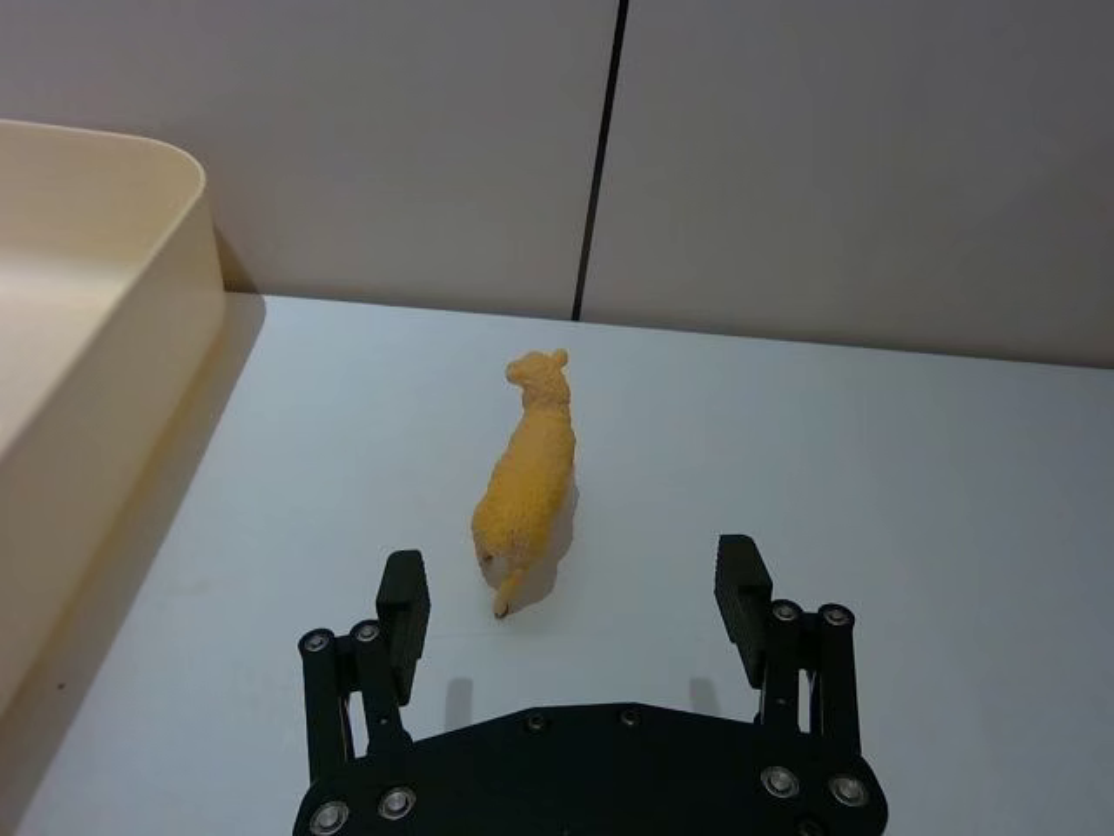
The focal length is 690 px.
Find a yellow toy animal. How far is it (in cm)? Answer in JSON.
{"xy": [526, 479], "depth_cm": 24.1}
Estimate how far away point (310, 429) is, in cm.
31.6
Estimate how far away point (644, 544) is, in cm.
30.0
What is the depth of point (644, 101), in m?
0.335
